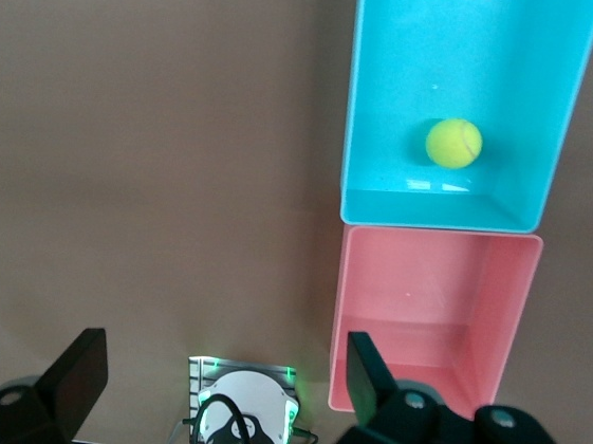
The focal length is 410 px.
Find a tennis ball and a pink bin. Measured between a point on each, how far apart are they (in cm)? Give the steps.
Tennis ball: pixel (452, 140), depth ~ 51.0 cm
Pink bin: pixel (439, 296), depth ~ 65.1 cm
Offset across the image ~ 23.7 cm
Depth offset = 65.1 - 51.0 = 14.1 cm
Total distance = sqrt(offset across the image**2 + depth offset**2) = sqrt(23.7**2 + 14.1**2) = 27.6 cm
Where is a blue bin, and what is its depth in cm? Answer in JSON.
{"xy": [474, 26], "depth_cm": 51.1}
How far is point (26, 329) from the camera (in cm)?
74.9
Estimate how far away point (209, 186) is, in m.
0.618
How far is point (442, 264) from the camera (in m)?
0.631
